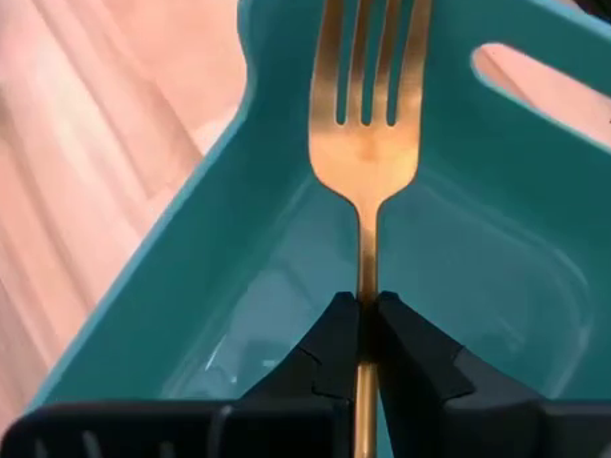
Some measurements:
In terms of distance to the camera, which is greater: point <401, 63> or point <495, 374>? point <401, 63>
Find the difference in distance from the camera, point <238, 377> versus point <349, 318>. 6.6 cm
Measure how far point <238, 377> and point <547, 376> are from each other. 10.6 cm
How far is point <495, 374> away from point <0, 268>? 18.6 cm
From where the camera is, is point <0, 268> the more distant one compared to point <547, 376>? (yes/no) yes
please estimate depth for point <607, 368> 12.9 cm
